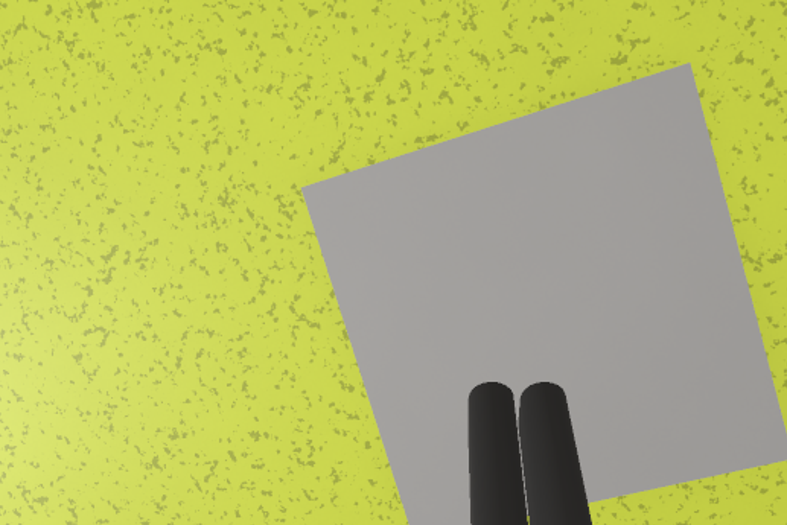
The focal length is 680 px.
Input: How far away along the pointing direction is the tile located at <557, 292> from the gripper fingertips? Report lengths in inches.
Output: about 2.1 in
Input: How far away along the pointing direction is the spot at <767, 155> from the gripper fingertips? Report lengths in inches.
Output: about 2.4 in
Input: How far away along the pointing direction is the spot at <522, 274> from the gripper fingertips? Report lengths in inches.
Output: about 2.2 in
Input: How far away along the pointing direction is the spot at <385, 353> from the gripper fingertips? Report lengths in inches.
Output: about 2.0 in
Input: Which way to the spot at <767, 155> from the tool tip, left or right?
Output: right
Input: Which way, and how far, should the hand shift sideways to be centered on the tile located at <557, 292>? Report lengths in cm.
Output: 1.5 cm right
